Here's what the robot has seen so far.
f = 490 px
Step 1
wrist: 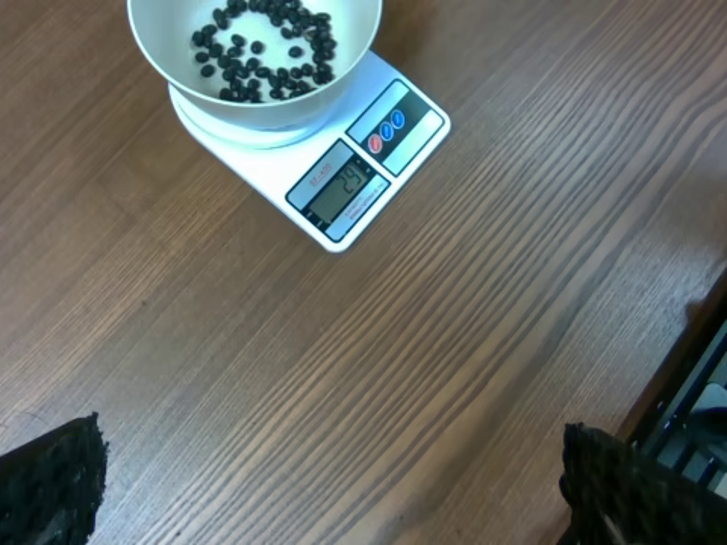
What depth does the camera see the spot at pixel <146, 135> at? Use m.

0.399 m

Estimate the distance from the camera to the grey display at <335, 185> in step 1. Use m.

0.382 m

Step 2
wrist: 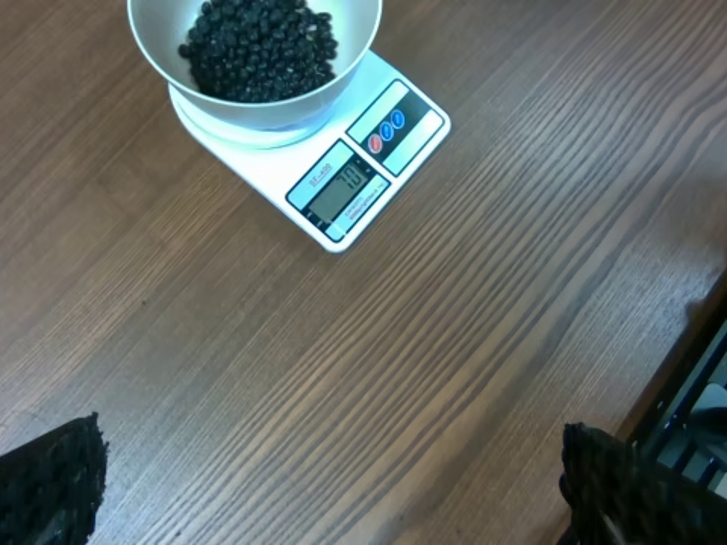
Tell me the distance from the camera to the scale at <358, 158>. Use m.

0.388 m

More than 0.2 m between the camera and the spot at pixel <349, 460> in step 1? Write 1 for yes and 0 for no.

1

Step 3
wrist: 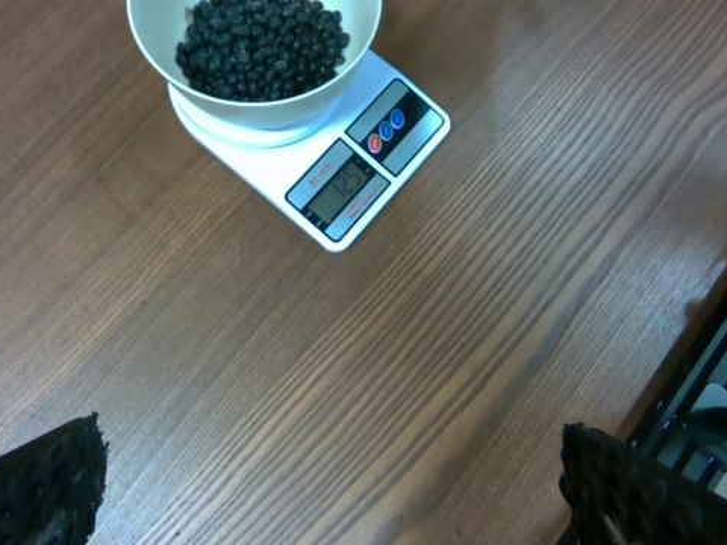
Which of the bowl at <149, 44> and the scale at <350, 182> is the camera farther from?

the scale

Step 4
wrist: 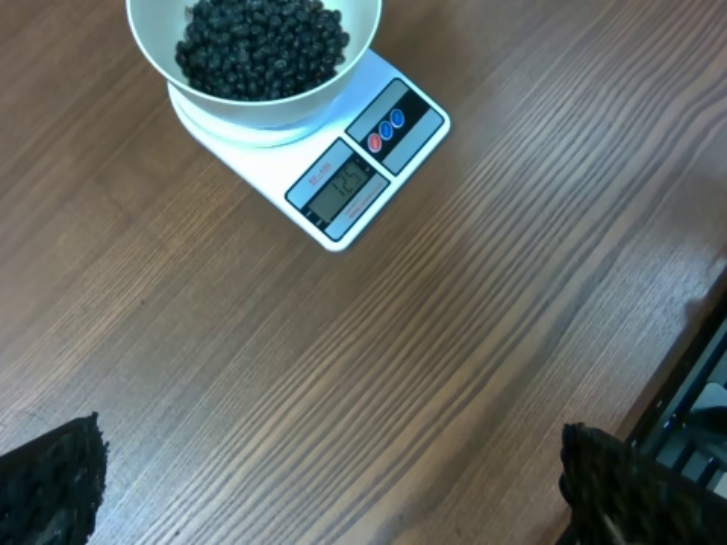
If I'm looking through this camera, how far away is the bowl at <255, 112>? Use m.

0.315 m

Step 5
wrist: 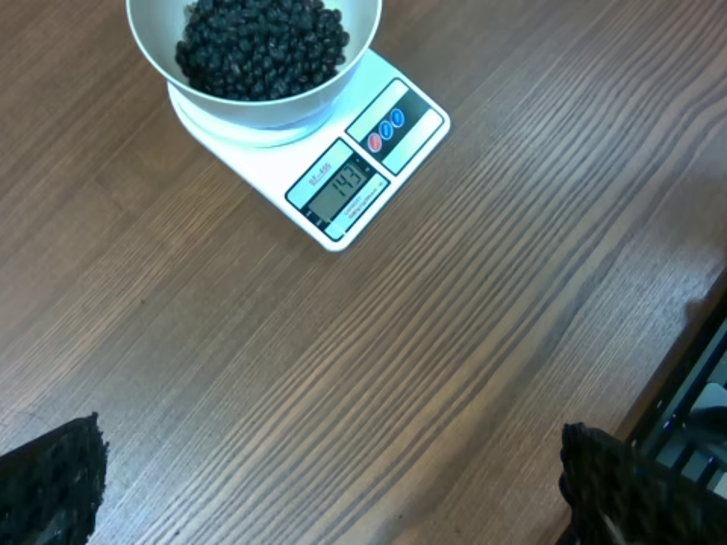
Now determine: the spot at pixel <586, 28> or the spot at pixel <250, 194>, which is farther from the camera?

the spot at pixel <586, 28>

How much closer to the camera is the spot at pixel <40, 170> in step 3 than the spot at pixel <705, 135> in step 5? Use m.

0.062 m

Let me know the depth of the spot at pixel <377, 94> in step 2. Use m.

0.399 m

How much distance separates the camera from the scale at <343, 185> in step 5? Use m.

0.385 m

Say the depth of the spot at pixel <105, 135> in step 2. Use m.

0.397 m

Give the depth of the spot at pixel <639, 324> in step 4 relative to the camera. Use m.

0.406 m

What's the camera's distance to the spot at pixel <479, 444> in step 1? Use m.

0.370 m

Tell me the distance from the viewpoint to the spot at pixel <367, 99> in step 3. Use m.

0.398 m

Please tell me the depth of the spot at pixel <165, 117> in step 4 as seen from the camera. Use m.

0.403 m

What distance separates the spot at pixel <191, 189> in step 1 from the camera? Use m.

0.393 m

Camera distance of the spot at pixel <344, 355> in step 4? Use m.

0.378 m

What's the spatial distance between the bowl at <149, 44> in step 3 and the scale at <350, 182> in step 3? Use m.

0.168 m

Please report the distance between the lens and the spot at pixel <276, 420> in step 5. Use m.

0.363 m

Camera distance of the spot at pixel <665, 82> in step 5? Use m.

0.455 m

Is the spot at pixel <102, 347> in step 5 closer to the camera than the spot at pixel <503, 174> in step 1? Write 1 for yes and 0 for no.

1

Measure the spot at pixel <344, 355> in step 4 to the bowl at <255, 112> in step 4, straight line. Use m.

0.186 m

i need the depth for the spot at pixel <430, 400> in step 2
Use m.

0.374 m

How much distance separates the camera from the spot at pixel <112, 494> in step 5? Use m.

0.341 m

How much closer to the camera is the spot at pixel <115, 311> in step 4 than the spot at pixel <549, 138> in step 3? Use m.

0.065 m

